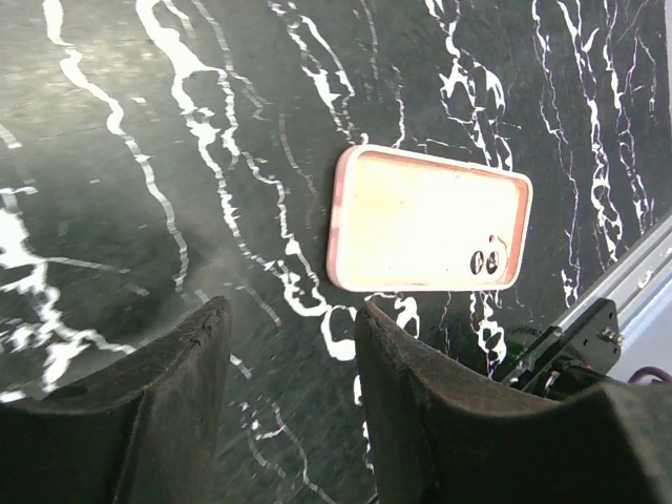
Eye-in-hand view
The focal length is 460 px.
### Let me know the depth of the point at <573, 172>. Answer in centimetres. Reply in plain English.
From the lens, the point at <573, 172> is about 35.6 cm away.

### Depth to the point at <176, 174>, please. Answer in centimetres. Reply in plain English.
The point at <176, 174> is at a depth of 18.7 cm.

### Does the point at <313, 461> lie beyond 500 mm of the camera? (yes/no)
no

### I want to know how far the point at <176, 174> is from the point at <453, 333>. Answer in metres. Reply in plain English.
As the crow flies, the point at <176, 174> to the point at <453, 333> is 0.206 m.

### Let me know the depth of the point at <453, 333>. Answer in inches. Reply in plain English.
Seen from the camera, the point at <453, 333> lies at a depth of 12.1 in.

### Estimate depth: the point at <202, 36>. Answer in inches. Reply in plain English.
The range from the camera to the point at <202, 36> is 7.3 in.

